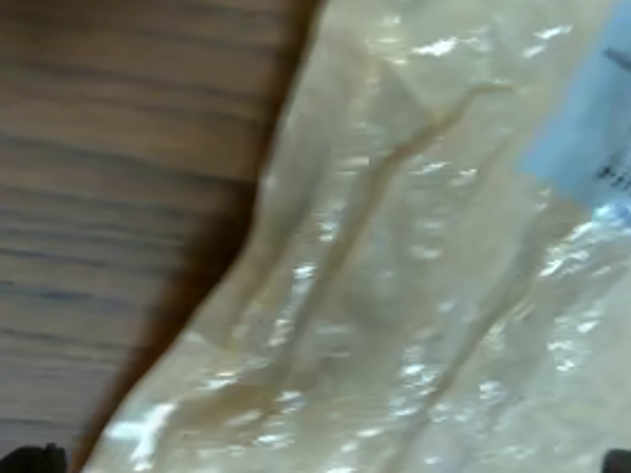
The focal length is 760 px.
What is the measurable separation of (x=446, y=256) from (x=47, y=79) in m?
0.081

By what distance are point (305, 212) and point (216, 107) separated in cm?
2.7

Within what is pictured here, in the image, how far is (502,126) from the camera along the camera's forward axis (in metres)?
0.142

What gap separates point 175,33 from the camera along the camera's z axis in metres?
0.127

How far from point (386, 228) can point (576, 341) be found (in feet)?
0.177

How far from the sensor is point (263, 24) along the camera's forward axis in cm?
13.0

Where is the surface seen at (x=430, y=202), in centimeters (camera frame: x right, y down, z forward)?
(2.2, -0.7, 14.6)

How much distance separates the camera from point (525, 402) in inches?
6.73

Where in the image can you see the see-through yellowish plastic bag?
(520, 335)

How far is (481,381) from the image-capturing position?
6.52 inches

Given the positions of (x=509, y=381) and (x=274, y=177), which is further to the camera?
(x=509, y=381)

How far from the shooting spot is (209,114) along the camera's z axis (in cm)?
13.6

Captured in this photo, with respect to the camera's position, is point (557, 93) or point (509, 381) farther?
point (509, 381)

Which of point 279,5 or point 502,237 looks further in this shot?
point 502,237

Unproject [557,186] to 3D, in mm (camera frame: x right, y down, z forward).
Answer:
(48, -10, 147)

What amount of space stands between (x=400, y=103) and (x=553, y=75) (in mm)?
29

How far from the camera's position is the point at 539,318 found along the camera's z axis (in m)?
0.161

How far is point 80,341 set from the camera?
0.503 ft
